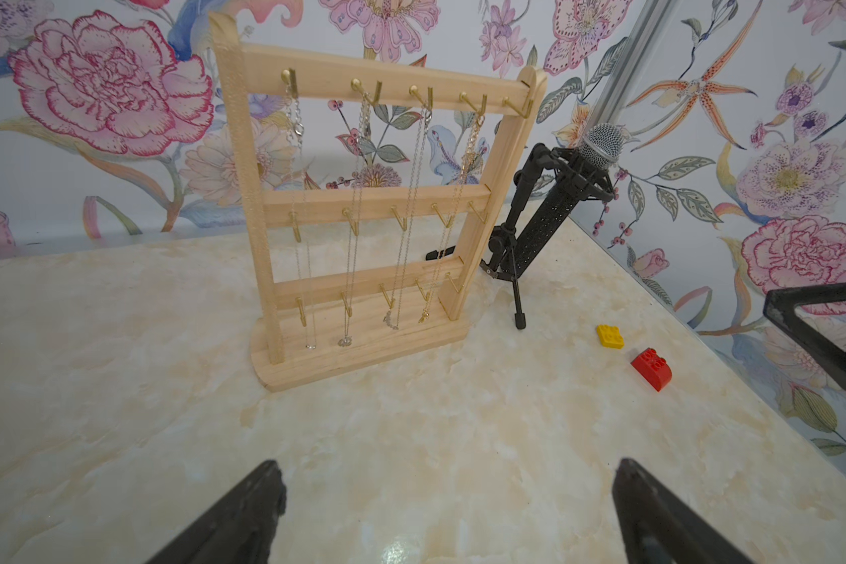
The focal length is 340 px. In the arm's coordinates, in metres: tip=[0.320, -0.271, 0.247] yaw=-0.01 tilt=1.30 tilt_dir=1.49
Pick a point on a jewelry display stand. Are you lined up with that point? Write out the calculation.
Jewelry display stand: at (255, 68)
Going straight down, the gripper lands: below the picture
Gap right in the picture ≈ -0.117 m
Gap up in the picture ≈ 0.172 m
Picture right, in the arm's axes = (cos(yaw), sin(yaw)) = (cos(-0.01), sin(-0.01)) = (1.000, -0.010)
Picture up, in the arm's axes = (-sin(yaw), cos(yaw)) = (0.010, 1.000)
Move = gap right × picture right + gap up × picture up = -0.117 × (1.000, -0.010) + 0.172 × (0.010, 1.000) = (-0.115, 0.173) m
New position = tip + move = (0.320, -0.271) + (-0.115, 0.173) = (0.205, -0.098) m
Distance to move = √((-0.115)² + 0.173²) = 0.208 m
Lined up (within 0.02 m)? 0.208 ≥ 0.02, so no
